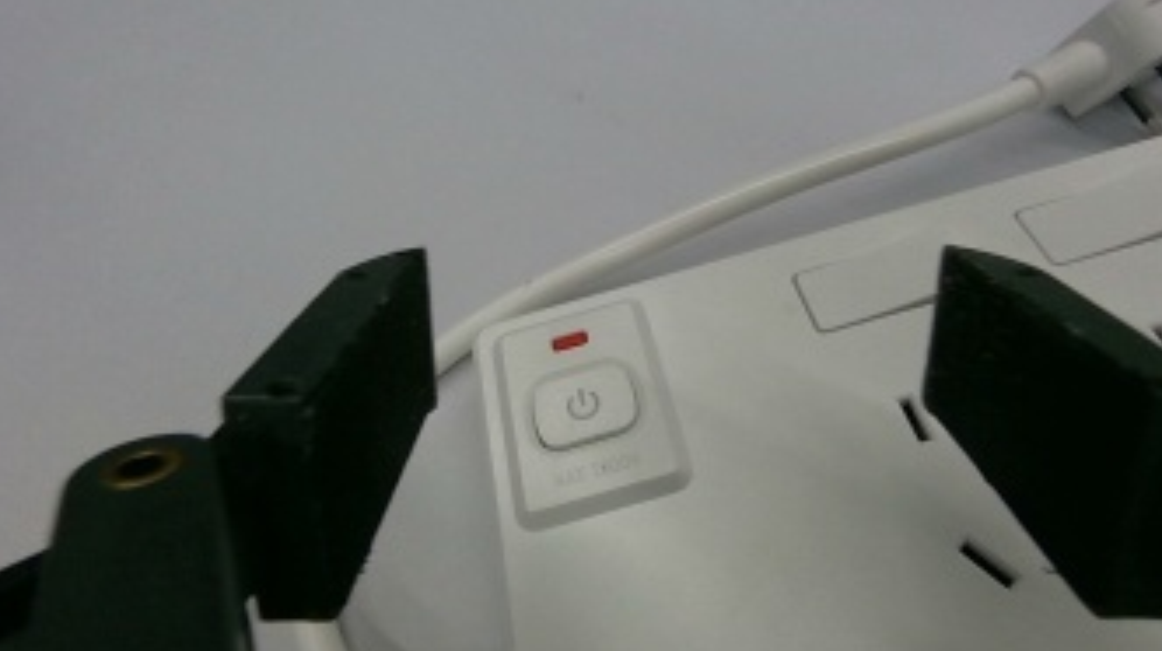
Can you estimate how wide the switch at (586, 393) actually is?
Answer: Somewhere near 12 millimeters.
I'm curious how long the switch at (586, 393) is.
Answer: About 18 millimeters, I think.
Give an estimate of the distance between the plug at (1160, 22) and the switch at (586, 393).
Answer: Somewhere around 142 millimeters.
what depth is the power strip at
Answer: About 117 millimeters.
